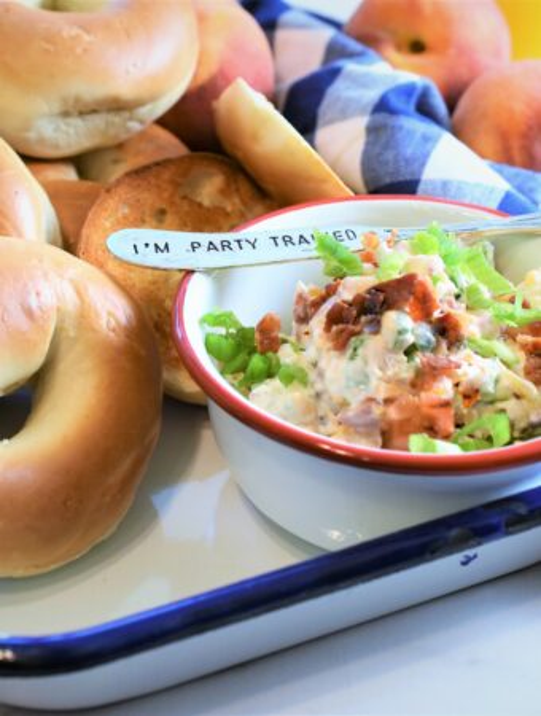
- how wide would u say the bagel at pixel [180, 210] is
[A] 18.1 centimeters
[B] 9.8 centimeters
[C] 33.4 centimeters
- B
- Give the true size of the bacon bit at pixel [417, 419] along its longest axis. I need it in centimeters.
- 2.2 centimeters
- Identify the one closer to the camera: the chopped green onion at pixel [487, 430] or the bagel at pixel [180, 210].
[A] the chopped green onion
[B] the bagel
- A
